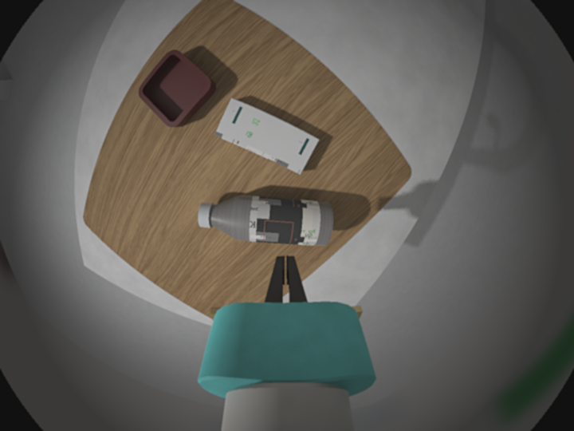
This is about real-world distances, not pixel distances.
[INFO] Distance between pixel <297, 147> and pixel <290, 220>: 82 mm
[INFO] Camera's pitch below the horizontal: 66°
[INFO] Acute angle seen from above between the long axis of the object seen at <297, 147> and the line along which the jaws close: 27°
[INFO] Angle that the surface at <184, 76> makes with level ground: 0°
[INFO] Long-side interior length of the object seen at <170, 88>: 68 mm
